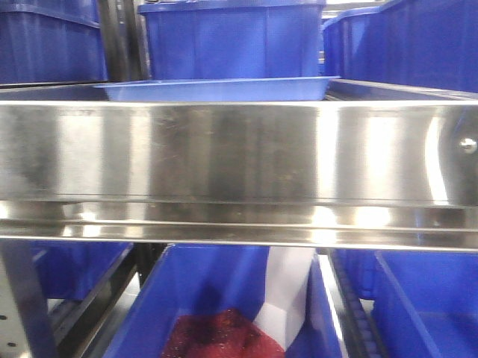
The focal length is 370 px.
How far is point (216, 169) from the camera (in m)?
0.246
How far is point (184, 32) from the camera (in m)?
0.712
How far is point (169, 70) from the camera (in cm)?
73.3
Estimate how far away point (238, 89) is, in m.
0.479
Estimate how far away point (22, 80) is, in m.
0.751
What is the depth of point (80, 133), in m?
0.246
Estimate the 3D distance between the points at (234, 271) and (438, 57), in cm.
60.3
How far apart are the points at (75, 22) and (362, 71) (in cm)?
70.2
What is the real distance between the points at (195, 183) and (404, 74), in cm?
54.8
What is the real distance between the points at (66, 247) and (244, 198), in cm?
80.5
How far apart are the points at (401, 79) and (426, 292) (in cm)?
52.2
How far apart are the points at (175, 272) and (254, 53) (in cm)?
52.7
